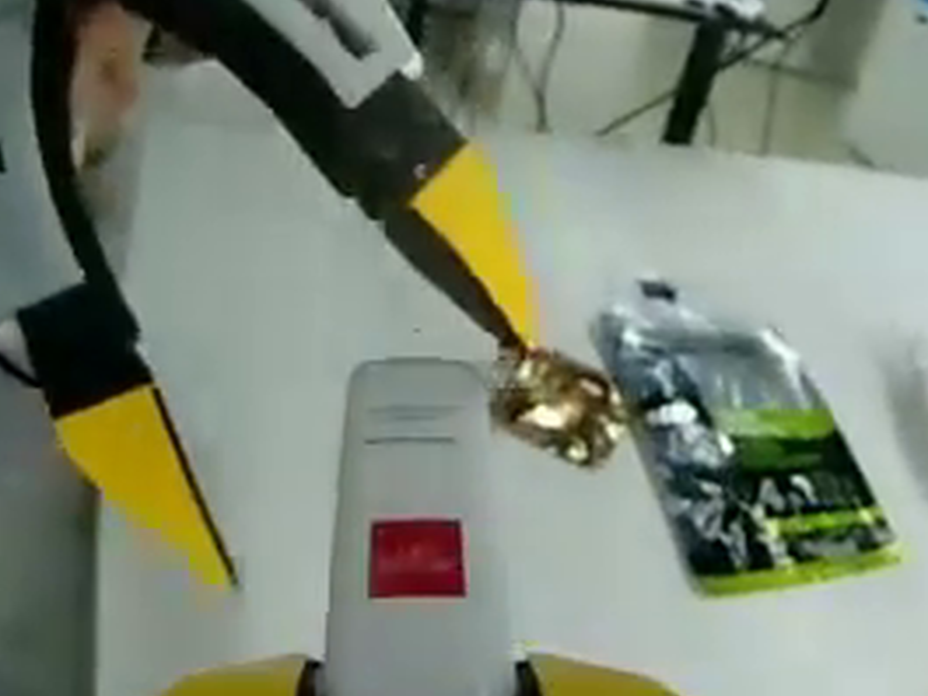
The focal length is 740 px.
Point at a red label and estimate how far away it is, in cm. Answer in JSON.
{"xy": [414, 550], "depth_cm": 11.6}
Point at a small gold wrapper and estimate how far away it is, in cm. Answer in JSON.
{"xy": [555, 400], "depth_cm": 32.7}
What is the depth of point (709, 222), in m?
0.480
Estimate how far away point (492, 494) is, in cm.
12.8
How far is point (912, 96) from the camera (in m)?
2.197
